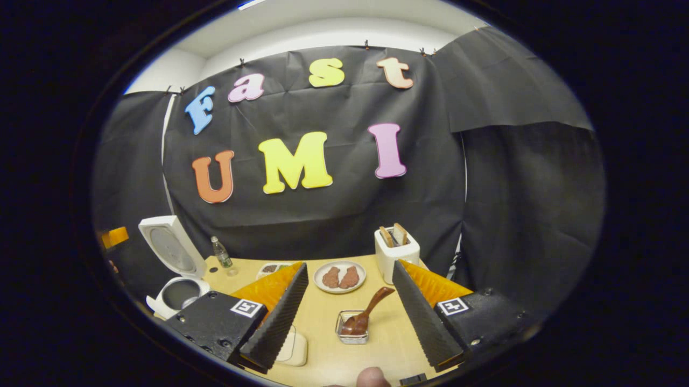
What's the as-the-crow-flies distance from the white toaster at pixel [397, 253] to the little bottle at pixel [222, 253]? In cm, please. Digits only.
69.8
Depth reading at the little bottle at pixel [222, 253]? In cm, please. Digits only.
56.5
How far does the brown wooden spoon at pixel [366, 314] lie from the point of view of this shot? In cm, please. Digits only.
30.8
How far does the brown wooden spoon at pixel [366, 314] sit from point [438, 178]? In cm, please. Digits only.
83.5
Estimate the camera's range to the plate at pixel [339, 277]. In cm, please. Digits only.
59.7
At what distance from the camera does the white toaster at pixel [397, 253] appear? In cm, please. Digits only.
47.9
